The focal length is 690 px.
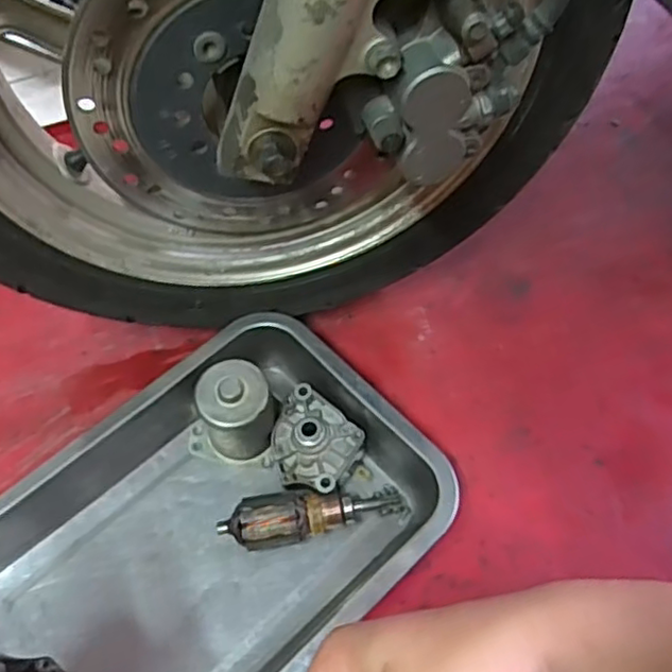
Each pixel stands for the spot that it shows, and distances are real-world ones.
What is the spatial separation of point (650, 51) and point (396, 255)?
40.4cm

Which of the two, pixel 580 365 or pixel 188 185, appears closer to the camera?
pixel 188 185

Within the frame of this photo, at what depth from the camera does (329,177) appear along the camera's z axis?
40.6cm

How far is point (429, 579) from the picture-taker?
45.4 centimetres

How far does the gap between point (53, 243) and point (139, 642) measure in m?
0.26

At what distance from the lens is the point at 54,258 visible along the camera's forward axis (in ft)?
1.42

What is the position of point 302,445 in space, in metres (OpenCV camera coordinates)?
(-0.023, 0.076, 0.475)

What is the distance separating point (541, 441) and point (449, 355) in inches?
3.71

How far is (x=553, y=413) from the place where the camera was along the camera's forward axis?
0.51 m

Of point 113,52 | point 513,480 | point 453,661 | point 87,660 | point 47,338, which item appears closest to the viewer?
point 453,661

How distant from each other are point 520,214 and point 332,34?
13.55 inches

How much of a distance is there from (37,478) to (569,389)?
0.38m

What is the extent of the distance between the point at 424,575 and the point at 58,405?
0.30m

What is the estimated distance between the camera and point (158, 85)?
1.085 feet

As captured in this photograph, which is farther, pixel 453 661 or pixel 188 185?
pixel 188 185

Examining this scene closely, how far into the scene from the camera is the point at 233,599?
1.477ft

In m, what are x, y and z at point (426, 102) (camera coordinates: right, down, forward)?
(0.041, -0.107, 0.312)

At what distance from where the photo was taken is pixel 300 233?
1.602 feet

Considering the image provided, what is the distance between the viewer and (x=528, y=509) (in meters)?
0.47

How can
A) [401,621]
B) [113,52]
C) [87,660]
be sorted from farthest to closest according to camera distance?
[87,660] → [113,52] → [401,621]

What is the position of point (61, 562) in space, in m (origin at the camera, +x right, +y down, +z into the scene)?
(-0.184, 0.151, 0.462)

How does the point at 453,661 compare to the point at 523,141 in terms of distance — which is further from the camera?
the point at 523,141

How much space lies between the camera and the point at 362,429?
19.16 inches
